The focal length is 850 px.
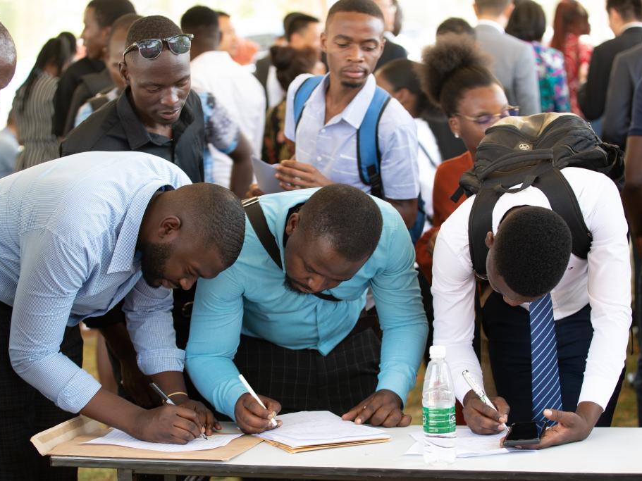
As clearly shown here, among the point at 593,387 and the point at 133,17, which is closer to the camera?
the point at 593,387

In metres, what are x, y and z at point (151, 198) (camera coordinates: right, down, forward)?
(-0.46, -0.11, 2.31)

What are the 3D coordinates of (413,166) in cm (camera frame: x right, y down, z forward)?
(34, -27, 317)

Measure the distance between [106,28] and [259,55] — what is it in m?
3.56

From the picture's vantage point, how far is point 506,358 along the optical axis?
2616mm

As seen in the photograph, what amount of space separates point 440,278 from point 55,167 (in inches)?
43.5

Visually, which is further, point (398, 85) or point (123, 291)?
point (398, 85)

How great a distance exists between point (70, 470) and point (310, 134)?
1.51m

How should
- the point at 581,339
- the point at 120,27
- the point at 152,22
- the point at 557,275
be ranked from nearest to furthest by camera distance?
1. the point at 557,275
2. the point at 581,339
3. the point at 152,22
4. the point at 120,27

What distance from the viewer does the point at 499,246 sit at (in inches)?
83.1

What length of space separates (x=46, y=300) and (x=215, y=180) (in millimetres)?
2388

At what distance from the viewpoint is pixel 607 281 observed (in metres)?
2.29

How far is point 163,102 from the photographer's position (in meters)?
2.93

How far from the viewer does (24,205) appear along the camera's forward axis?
2.24 metres

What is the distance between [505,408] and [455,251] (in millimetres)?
451

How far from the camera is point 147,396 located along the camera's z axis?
9.51ft

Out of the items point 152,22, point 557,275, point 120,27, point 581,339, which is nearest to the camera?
point 557,275

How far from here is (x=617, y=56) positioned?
13.5 ft

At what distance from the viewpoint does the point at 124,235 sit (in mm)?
2239

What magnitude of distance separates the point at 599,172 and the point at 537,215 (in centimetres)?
43

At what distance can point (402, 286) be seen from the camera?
2677mm

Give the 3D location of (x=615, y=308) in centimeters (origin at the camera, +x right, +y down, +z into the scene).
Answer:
(79, 18, 229)

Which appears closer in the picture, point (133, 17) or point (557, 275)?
point (557, 275)
